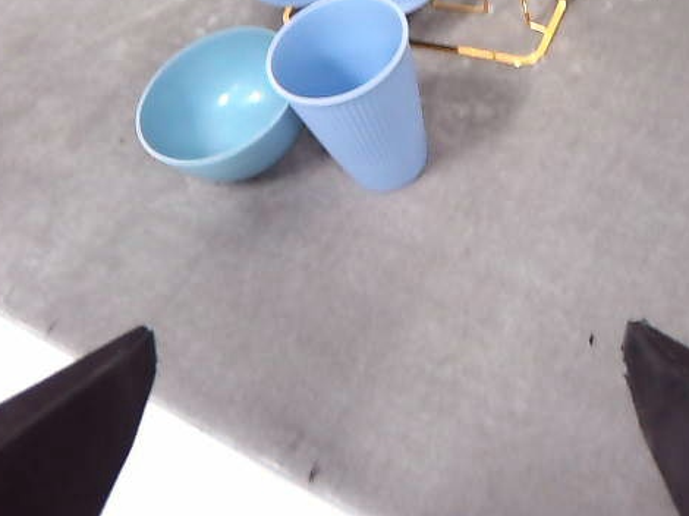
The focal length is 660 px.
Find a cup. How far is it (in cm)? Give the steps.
Location: (340, 63)
Edge pixels: (290, 105), (416, 83)
Size in pixels = √((416 − 290)² + (105 − 83)²) = 128 px
Real size ≈ 7.2 cm
Depth = focal length × real size / size in pixels = 660 × 7.2 / 128 = 37.1 cm
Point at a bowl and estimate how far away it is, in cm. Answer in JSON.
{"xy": [213, 122], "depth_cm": 49.5}
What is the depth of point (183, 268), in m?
0.45
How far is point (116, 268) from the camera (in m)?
0.46
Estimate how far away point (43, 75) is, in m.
0.61
